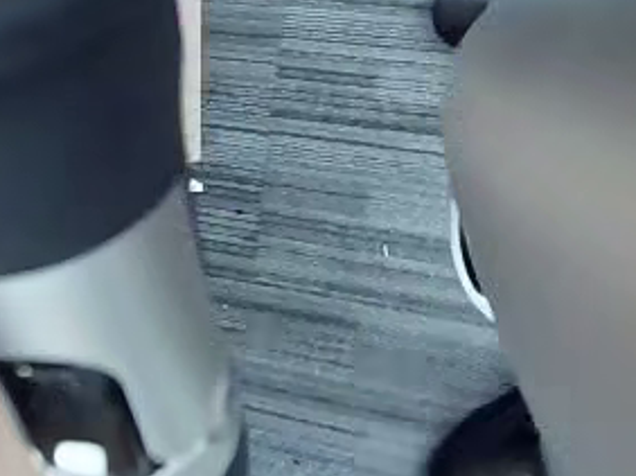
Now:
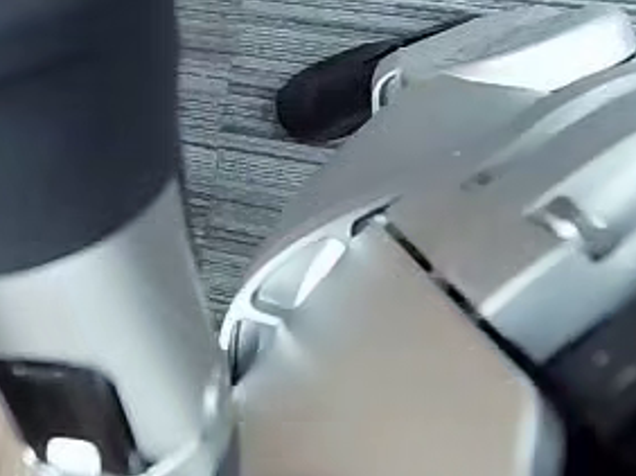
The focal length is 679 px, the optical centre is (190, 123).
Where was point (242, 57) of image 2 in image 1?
[288, 41]
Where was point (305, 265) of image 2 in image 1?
moved
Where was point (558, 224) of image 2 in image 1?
moved
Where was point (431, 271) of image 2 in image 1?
moved
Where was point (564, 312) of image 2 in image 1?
moved
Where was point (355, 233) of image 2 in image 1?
moved
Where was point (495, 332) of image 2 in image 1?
moved
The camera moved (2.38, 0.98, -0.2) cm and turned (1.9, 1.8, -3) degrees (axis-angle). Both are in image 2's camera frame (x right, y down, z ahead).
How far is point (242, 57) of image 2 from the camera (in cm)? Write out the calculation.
In image 1: (288, 41)
Lens distortion: small
With the camera's turn undone = (288, 41) rotated by (-1.9, -1.8, 3) degrees = (270, 69)
Parallax in x = 270 - 242 = 28 px
Pixels from centre = 270 - 190 = 80 px
Depth = (focal length * move right - pixels from centre * move ahead) / parallax = (679 * 2.38 - 80 * (-0.2)) / 28 = (1616.02 - (-16)) / 28 = 1632.02 / 28 = 58.3 cm
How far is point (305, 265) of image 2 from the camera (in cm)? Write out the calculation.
In image 1: it moved, so can't triangulate
Estimated depth: about 10.4 cm
